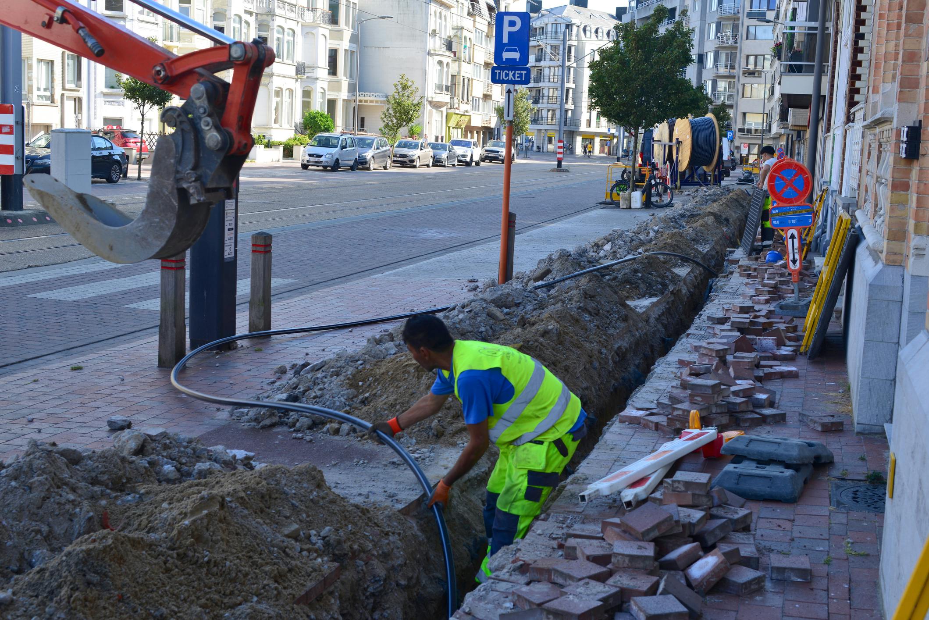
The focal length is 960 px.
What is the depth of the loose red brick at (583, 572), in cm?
407.8
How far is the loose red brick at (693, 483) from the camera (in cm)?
479.3
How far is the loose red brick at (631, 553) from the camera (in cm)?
413.3
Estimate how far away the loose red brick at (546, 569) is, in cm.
419.9
